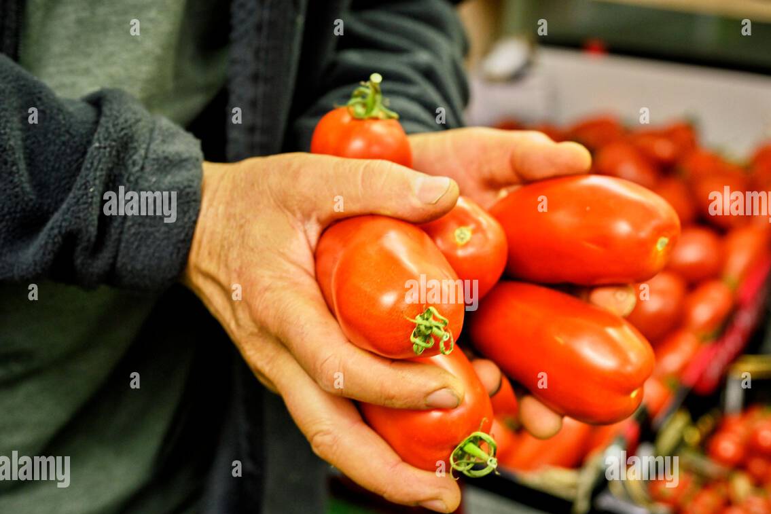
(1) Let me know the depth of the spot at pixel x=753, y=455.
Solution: 0.830 m
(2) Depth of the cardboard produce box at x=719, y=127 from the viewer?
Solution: 1.112 m
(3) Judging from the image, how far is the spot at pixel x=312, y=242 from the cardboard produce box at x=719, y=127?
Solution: 0.720 m
